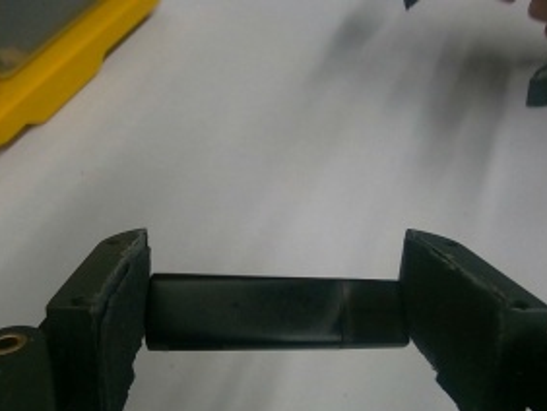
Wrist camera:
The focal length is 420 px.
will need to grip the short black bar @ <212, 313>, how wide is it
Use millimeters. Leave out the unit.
14

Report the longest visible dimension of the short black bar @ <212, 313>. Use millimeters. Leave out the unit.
50

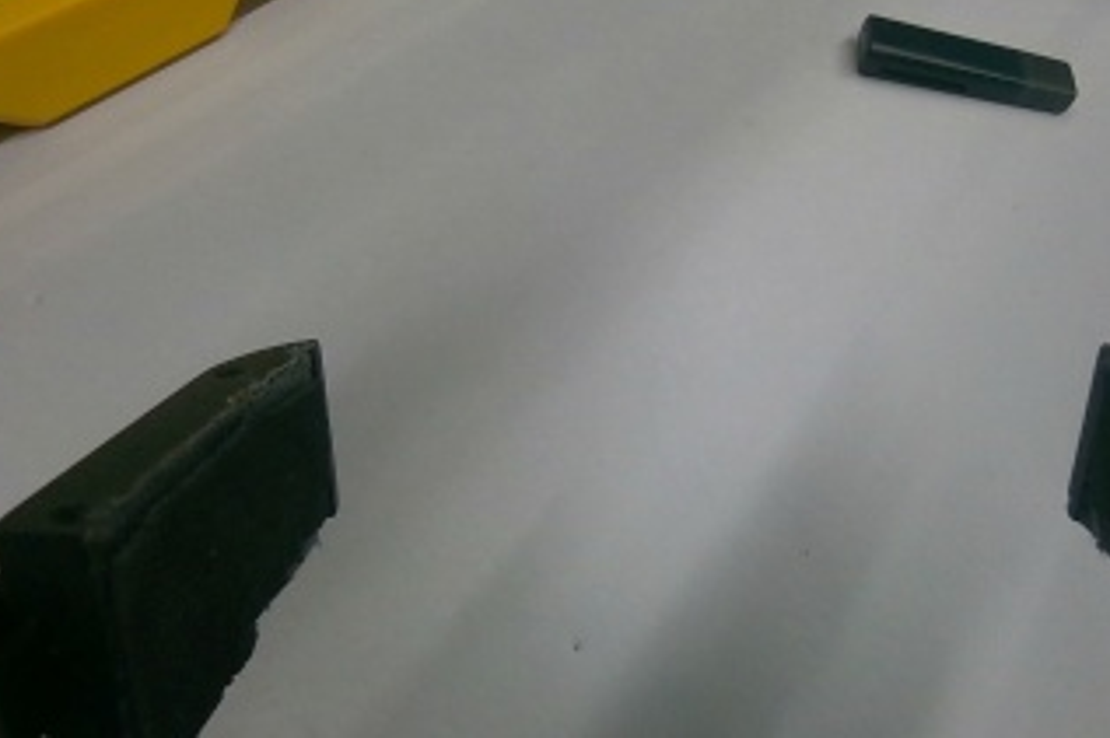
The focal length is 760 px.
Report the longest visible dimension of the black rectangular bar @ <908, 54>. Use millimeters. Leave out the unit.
62

